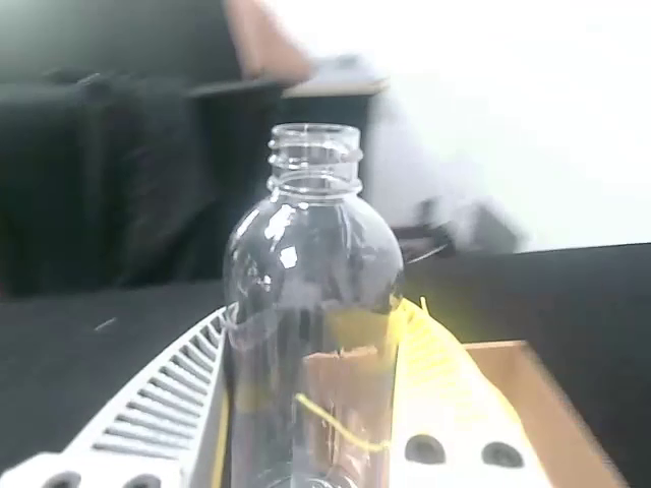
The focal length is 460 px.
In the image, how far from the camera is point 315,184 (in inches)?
3.77

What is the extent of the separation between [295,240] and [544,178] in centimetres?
133.6

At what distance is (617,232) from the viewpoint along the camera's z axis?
1.017 metres

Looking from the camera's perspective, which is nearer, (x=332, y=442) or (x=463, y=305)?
(x=332, y=442)

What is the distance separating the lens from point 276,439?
10.3cm

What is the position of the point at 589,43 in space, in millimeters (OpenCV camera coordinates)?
(629, -445, 1057)

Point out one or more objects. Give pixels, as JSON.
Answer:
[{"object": "clear bottle", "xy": [310, 276]}]

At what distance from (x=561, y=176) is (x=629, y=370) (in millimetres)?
916

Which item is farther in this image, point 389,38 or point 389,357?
point 389,38

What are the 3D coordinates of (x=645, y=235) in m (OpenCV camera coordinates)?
(0.672, -0.005, 0.939)

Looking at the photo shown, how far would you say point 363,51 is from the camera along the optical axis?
168.7 centimetres

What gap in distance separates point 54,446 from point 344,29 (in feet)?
5.357

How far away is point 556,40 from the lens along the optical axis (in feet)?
3.823

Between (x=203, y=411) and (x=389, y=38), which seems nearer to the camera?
(x=203, y=411)

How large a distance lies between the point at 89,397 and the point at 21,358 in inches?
3.99

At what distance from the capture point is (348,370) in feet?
0.321

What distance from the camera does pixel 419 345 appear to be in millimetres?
100

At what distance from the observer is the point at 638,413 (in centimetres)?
35.8
